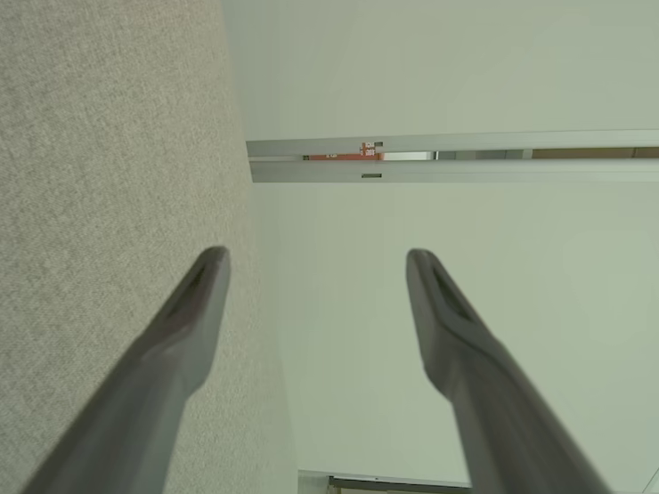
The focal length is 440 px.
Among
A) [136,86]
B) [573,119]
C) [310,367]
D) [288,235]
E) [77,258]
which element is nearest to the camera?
[77,258]

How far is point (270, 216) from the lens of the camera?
0.815 m

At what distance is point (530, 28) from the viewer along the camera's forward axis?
611 millimetres

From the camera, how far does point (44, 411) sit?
160 millimetres

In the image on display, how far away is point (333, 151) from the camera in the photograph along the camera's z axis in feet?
2.432

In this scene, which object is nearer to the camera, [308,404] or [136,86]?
[136,86]

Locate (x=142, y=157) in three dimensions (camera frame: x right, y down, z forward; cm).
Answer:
(-9.7, -4.6, 21.8)

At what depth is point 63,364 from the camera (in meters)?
0.169

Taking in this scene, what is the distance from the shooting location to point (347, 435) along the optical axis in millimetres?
1158

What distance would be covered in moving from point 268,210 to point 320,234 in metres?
0.108

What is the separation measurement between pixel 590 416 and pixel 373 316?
1.884 feet

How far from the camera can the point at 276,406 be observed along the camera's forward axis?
543 mm

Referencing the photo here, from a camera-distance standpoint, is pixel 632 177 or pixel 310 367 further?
pixel 310 367

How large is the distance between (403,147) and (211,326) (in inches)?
26.82

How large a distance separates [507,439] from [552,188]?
759 mm

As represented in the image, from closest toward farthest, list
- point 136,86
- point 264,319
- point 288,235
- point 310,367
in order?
point 136,86 → point 264,319 → point 288,235 → point 310,367

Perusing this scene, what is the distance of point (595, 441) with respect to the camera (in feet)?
3.494

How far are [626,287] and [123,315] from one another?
0.894 m

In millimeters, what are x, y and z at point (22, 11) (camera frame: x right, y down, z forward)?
(-109, -84, 143)

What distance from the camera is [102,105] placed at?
0.186 meters

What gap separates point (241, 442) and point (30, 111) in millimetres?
330

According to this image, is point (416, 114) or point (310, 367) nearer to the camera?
point (416, 114)

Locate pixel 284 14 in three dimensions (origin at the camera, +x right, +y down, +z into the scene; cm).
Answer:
(-6.7, -34.8, 63.5)
